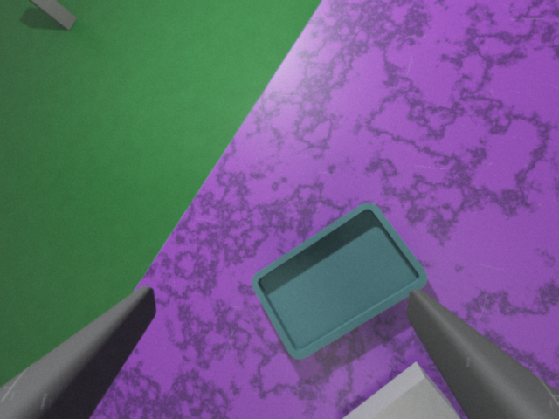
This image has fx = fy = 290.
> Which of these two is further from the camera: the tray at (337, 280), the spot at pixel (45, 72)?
the spot at pixel (45, 72)
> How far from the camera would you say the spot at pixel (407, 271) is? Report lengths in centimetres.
30.0 cm
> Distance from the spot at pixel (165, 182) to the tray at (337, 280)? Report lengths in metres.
0.990 m
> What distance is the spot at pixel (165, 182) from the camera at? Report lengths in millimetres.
1145 mm
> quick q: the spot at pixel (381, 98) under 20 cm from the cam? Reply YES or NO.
NO
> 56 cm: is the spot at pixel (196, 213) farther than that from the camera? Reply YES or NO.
NO
